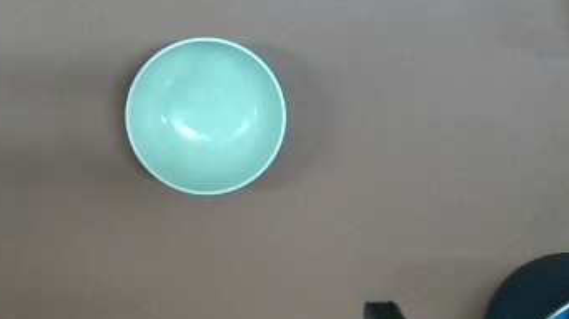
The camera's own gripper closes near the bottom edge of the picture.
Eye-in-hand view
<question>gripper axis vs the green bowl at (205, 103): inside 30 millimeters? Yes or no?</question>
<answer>Yes.</answer>
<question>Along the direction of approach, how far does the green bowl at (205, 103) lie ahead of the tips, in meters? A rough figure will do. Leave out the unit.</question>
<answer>0.42</answer>
